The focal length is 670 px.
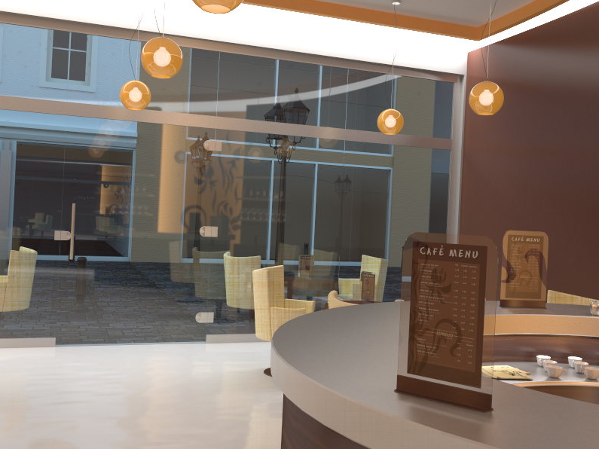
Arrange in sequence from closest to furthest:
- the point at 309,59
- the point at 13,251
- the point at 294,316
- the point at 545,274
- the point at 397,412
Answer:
the point at 397,412 → the point at 545,274 → the point at 294,316 → the point at 13,251 → the point at 309,59

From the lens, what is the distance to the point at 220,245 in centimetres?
784

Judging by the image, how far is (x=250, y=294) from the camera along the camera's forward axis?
798 centimetres

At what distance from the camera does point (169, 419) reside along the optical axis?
16.2 feet

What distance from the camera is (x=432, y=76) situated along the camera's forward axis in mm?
8717

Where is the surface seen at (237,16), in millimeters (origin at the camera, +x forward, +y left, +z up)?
(7734, 717, 2413)

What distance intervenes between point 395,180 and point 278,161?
1603 millimetres

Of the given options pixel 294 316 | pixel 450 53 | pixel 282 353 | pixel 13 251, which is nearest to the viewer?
pixel 282 353

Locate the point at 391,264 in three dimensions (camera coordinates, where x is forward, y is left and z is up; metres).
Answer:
(8.60, -1.18, -0.51)

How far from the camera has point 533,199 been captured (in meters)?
7.44

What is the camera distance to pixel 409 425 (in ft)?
4.86

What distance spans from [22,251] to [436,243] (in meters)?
6.35

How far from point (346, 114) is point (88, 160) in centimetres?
314

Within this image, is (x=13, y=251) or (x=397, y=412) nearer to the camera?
(x=397, y=412)

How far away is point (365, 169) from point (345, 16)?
6.17 ft

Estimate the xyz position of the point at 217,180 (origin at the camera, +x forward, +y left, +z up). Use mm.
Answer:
(7800, 957, 515)

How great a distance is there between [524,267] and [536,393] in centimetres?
194

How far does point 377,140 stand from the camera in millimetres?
8470

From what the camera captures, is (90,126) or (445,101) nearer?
(90,126)

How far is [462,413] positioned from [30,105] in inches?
261

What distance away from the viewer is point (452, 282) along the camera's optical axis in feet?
5.43

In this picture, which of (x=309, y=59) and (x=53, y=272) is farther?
(x=309, y=59)

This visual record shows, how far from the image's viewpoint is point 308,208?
819 centimetres
